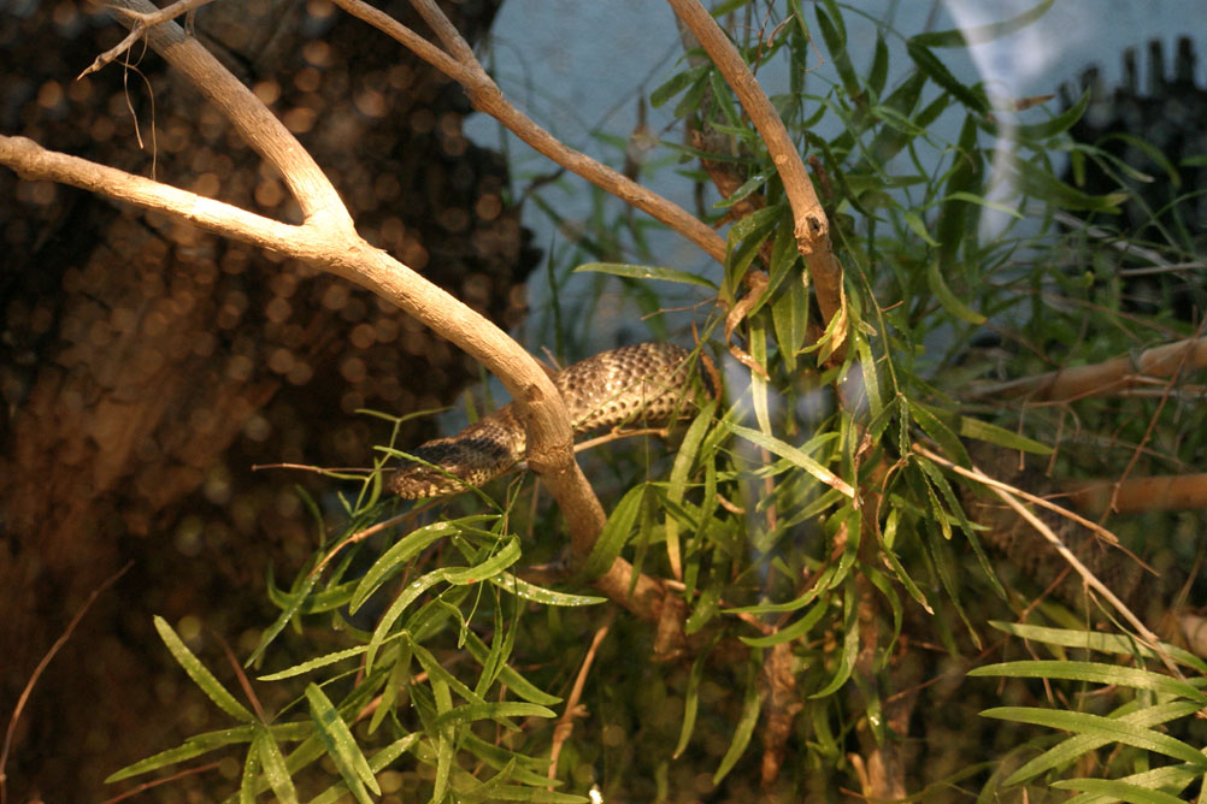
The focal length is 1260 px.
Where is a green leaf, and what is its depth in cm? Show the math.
Position in the image: (186, 751)
Edge pixels: (105, 779), (255, 726)
Size in pixels = √((255 - 105)² + (779 - 726)²) = 159 px
Real size ≈ 7.4 cm
Distance from the camera = focal length · real size / size in pixels = 1260 · 7.4 / 159 = 58.6 cm
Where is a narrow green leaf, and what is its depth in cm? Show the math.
Position in the image: (682, 477)
Edge pixels: (675, 568), (710, 400)
Size in pixels = √((710 - 675)² + (568 - 400)²) = 172 px
Real size ≈ 9.2 cm
Distance from the camera = focal length · real size / size in pixels = 1260 · 9.2 / 172 = 67.4 cm
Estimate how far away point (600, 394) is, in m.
0.815
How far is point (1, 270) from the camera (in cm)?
75.0
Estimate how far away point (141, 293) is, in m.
0.775
